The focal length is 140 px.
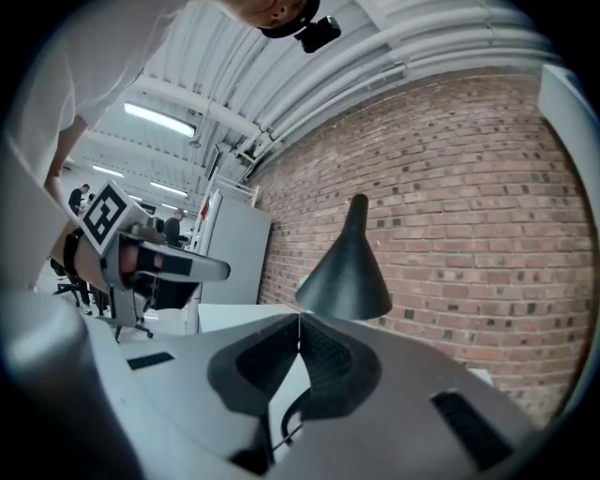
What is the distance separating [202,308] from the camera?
1.929 feet

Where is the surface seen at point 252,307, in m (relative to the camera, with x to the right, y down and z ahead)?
(-0.302, 0.431, 0.809)

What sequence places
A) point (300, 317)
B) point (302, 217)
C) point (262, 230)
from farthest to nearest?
point (262, 230)
point (302, 217)
point (300, 317)

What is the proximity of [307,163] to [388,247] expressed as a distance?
42.48 inches

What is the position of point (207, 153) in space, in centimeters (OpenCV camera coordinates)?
(-189.1, -173.8, 230.9)

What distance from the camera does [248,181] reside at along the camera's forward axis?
2.561 metres

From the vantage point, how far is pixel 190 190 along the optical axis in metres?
3.442

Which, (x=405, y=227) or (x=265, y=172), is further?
(x=265, y=172)

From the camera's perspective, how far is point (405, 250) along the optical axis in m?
0.551

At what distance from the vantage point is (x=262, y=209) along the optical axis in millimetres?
1705

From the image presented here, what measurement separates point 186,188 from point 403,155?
494.8 cm

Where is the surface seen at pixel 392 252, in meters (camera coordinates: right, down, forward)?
(0.425, 0.064, 0.593)

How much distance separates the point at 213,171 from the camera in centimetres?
246.5

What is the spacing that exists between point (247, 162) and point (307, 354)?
2683 millimetres

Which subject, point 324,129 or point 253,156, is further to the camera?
point 253,156

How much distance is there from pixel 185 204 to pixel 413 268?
5.179 m

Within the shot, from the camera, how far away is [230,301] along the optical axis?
3.346 ft

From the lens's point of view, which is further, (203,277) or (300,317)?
(203,277)

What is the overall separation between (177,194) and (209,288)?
13.383ft

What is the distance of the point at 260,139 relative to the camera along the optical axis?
1.602 m

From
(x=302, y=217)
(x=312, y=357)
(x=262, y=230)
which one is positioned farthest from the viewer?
(x=262, y=230)

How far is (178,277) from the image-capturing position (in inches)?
4.72

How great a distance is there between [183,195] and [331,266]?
4837mm
